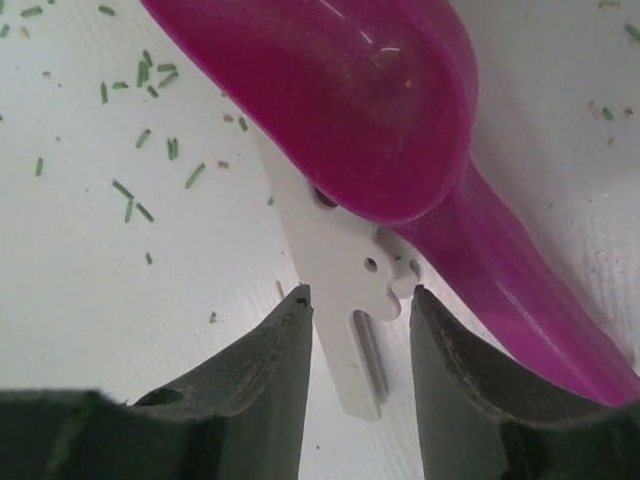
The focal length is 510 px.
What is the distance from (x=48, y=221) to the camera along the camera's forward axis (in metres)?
0.232

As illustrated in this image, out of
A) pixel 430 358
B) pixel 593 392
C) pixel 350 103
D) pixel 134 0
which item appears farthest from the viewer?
pixel 134 0

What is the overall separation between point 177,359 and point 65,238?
0.241 feet

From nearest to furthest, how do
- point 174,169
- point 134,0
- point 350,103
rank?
1. point 350,103
2. point 134,0
3. point 174,169

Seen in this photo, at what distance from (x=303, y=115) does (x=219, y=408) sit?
8.7cm

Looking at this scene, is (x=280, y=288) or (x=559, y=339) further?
(x=280, y=288)

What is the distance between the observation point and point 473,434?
0.208 feet

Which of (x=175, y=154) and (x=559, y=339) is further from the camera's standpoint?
(x=175, y=154)

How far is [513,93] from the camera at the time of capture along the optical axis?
0.148m

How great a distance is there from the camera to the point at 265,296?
0.210 metres

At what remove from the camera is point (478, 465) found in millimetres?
62

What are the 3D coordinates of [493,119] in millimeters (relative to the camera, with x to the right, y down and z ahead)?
(54, -38, 153)

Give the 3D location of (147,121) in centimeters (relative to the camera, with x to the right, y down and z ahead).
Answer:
(-6.4, -4.4, 19.5)

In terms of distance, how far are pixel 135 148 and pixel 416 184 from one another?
0.397ft

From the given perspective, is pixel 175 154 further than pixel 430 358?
Yes

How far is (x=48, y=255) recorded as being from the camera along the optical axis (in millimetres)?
241

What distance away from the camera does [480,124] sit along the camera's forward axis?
0.510 feet

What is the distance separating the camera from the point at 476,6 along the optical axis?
14.3 centimetres

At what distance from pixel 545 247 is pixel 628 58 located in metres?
0.062

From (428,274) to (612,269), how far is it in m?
0.062

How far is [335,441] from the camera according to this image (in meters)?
0.232

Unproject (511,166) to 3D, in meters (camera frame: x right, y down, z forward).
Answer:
(0.061, -0.024, 0.157)

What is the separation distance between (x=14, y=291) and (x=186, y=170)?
125 mm
